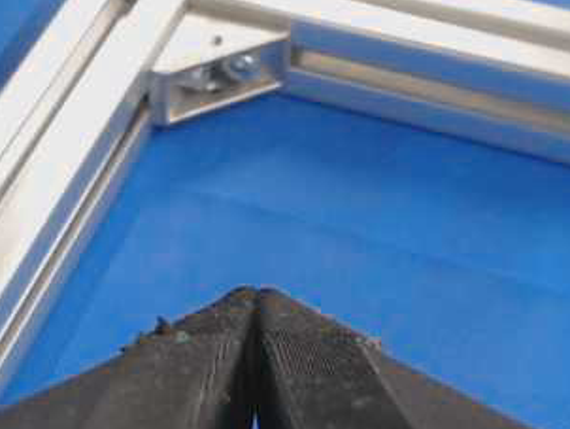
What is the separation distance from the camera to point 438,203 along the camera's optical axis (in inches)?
12.08

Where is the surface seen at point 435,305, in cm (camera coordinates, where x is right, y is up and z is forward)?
(3.5, -2.1, 28.3)

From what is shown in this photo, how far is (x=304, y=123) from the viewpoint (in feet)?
1.06

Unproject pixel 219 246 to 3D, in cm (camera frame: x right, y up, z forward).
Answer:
(-1.6, -0.8, 29.0)

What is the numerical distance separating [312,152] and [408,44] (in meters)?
0.04

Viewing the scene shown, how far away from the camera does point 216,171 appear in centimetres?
30.8

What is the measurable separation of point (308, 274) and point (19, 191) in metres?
0.07

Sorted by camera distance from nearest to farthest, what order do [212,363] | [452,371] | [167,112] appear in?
1. [212,363]
2. [452,371]
3. [167,112]

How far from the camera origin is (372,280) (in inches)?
11.30

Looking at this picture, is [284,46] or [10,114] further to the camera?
[284,46]

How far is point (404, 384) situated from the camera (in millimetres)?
105

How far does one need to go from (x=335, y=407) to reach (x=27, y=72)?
0.21 metres

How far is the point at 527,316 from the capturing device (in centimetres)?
28.4

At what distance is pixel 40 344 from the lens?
26.4cm

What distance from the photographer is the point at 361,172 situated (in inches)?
12.26

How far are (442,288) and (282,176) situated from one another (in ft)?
0.17

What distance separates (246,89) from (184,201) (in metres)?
0.04

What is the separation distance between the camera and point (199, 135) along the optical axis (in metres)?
0.32

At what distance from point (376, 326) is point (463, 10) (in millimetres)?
93

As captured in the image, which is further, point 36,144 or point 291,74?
point 291,74

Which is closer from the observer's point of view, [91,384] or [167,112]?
[91,384]

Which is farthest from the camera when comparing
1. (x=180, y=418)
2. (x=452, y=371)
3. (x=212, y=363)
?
(x=452, y=371)

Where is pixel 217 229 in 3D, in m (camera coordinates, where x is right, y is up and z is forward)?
(-0.016, -0.004, 0.294)
